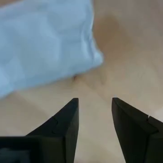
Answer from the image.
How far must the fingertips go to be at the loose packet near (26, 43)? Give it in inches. about 2.6 inches
